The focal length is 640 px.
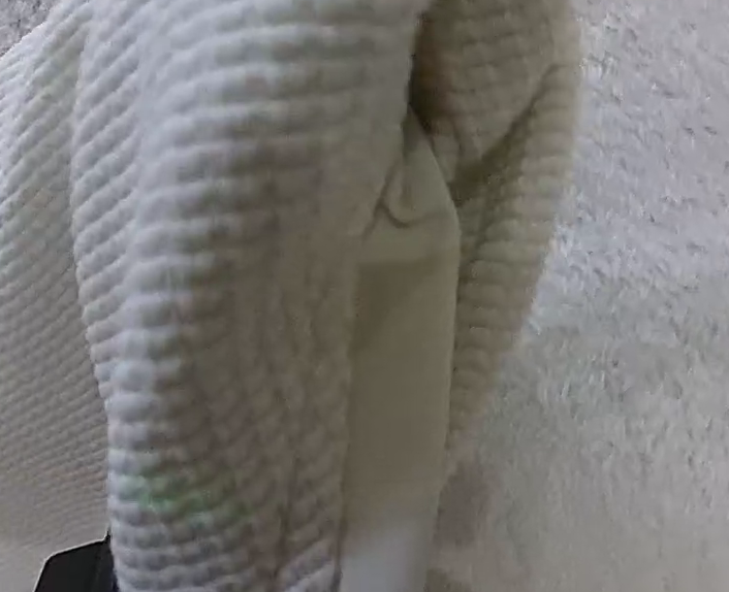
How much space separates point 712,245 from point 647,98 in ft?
0.101

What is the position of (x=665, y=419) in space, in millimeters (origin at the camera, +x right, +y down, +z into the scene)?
(66, 24, 124)

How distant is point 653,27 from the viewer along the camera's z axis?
0.107 meters

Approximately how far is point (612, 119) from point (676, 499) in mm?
82

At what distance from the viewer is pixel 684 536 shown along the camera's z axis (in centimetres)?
12.9

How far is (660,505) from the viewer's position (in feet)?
0.423

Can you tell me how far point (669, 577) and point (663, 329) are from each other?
0.062 metres

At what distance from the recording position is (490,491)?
0.437 feet

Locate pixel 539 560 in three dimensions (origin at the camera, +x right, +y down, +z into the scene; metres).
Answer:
(0.043, 0.059, 0.135)

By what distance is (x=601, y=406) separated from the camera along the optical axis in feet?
0.416

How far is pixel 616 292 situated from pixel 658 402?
0.026m

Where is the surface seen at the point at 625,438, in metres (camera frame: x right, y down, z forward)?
(0.058, 0.029, 0.127)

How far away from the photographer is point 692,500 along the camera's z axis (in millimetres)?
127

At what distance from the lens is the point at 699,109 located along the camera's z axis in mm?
109

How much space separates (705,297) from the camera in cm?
11.7

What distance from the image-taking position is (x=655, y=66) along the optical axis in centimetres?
10.9
